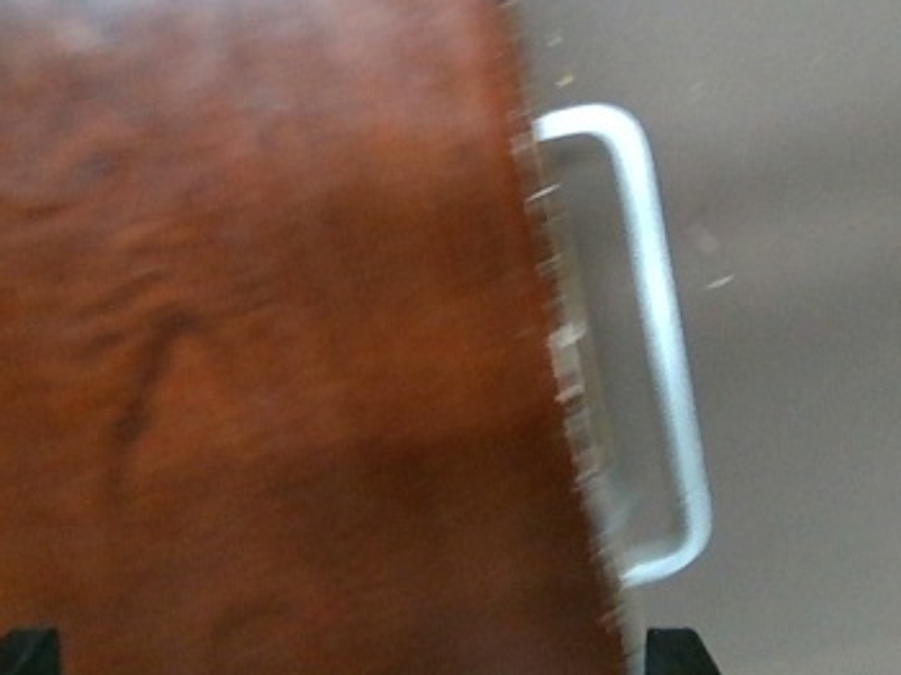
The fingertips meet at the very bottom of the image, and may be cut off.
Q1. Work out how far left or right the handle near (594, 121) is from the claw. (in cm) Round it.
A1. The off-center distance of the handle near (594, 121) from the gripper centerline is 9cm right.

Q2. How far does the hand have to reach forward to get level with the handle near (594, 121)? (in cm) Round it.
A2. Along the gripper's pointing direction, the handle near (594, 121) lies ahead of the fingertips by 31cm.

